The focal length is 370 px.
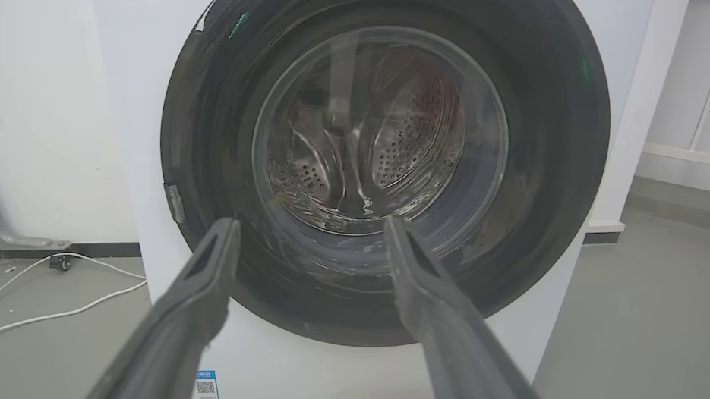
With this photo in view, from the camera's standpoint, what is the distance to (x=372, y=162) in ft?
1.723

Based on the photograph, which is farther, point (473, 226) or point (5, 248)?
point (5, 248)

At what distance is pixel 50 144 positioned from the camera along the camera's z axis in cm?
93.2

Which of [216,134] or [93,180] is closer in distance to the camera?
[216,134]

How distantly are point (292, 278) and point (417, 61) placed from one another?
311 mm

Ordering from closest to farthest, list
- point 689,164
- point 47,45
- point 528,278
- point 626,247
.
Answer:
1. point 528,278
2. point 47,45
3. point 626,247
4. point 689,164

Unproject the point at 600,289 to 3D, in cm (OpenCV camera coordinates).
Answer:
(67.9, 25.1, 107.8)

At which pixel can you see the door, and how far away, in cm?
(557,95), 41.0 cm

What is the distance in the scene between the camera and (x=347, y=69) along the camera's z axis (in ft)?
1.445

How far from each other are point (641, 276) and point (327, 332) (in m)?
1.086

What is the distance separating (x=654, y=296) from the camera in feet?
3.471

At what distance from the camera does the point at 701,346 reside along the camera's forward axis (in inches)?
34.73

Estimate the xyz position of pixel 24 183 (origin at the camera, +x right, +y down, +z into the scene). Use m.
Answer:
(-0.943, -0.048, 0.964)

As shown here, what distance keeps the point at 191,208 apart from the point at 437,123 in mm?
330

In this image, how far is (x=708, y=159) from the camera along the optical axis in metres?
1.495

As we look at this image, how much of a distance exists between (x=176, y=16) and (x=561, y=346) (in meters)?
0.975

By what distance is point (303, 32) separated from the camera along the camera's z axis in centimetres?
38.2

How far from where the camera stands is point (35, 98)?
0.880 m
